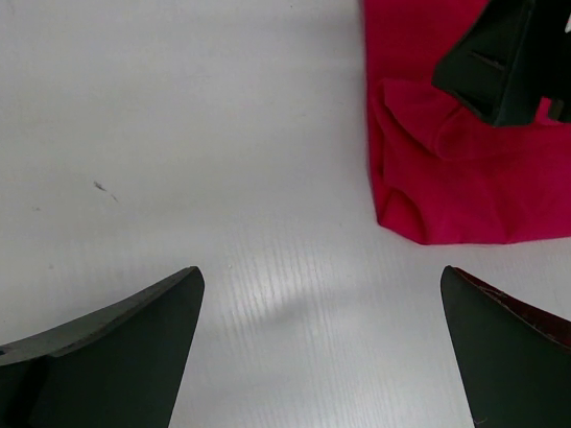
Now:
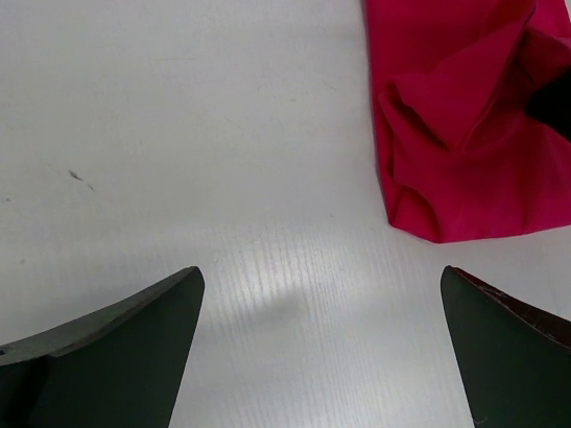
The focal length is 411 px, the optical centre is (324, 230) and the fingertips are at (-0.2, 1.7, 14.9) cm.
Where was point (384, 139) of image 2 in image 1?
[376, 141]
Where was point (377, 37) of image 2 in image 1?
[373, 45]
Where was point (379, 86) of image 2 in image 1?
[372, 90]
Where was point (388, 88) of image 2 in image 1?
[379, 91]
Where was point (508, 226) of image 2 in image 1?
[493, 233]
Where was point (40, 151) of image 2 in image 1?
[68, 164]
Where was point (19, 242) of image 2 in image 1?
[47, 249]
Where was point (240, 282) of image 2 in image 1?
[253, 287]
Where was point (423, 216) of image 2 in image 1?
[410, 217]
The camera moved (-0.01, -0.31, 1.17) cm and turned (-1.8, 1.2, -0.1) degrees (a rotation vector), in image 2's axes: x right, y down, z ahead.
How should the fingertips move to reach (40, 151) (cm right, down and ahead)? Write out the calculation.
In image 1: (68, 164)
Lens distortion: small, but there's too little parallax to triangulate reliably
Depth ≈ 21.4 cm
Right of the camera ≈ -15.0 cm
Down from the camera ≈ -4.1 cm
From the fingertips = (right, down, depth) − fingertips = (-15.0, -4.1, 21.4) − (-0.2, 1.7, 14.9) = (-14.8, -5.8, 6.5) cm
Between the fingers? no
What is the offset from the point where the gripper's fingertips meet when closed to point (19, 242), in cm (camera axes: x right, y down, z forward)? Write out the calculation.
In image 1: (47, 249)
Lens distortion: small
Without the rotation = (47, 249) rotated by (1.8, -1.2, 0.1) degrees = (35, 236)
Disparity in x = 35 − 19 = 16 px
Pixels from centre = 35 − 324 = -289 px
Depth = (focal length × move right − pixels from centre × move ahead) ÷ disparity = (411 × (-0.01) − (-289) × 1.17) ÷ 16 = (-4.11 − (-338.13)) ÷ 16 = 334.02 ÷ 16 = 20.9 cm
Right of the camera ≈ -15.7 cm
Down from the camera ≈ 0.7 cm
From the fingertips = (right, down, depth) − fingertips = (-15.7, 0.7, 20.9) − (-0.2, 1.7, 14.9) = (-15.5, -1.0, 6.0) cm
Between the fingers? no
